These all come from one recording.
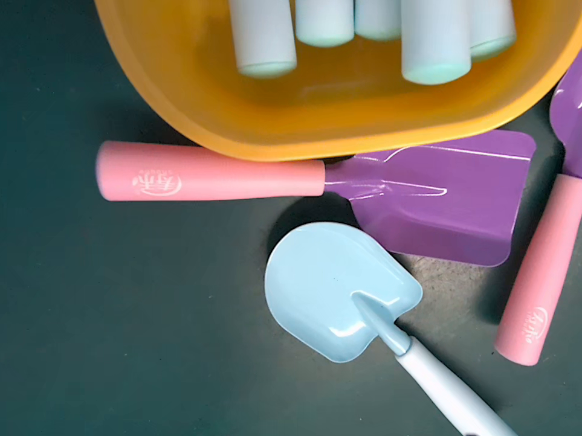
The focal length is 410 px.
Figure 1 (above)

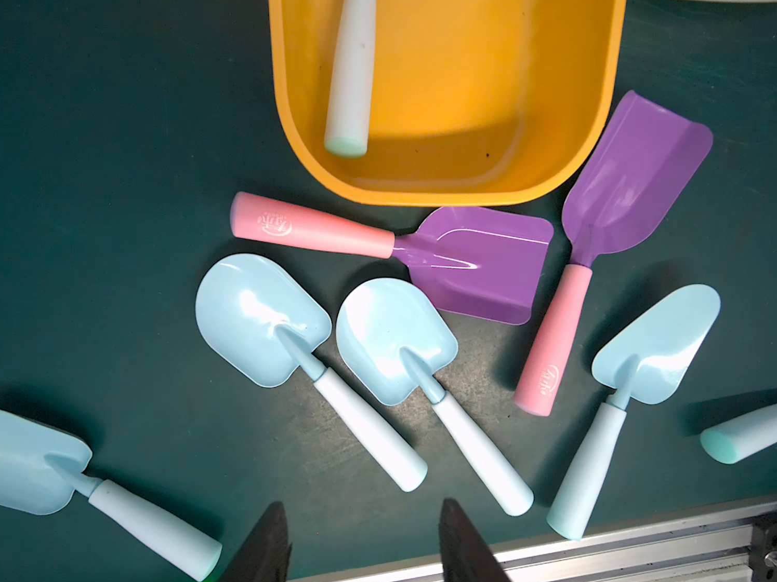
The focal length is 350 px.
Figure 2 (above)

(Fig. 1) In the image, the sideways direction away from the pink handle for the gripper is left.
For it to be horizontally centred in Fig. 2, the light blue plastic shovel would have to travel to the left.
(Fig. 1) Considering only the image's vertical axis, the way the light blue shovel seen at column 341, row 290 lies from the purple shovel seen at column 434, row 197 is down.
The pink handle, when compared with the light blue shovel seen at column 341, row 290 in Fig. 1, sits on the right.
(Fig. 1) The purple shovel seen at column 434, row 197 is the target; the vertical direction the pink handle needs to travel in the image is up.
